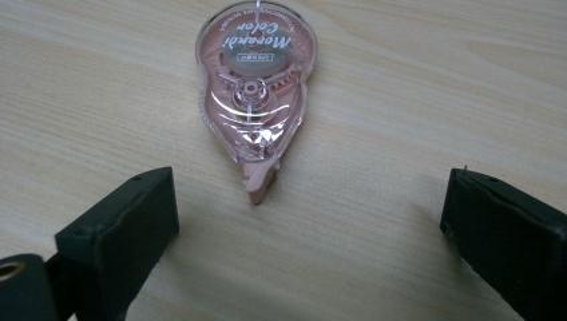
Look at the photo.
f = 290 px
Operator: Which is the more distant of the correction tape at (256, 87) and point (88, 26)?
Robot: point (88, 26)
Operator: Which is the more distant of point (459, 277) and point (230, 19)?
Robot: point (230, 19)
Operator: Which is the more distant of point (214, 16) and point (151, 198)?
Robot: point (214, 16)
Operator: From the camera, how far is point (195, 175)? (Unit: cm)
Robot: 11.1
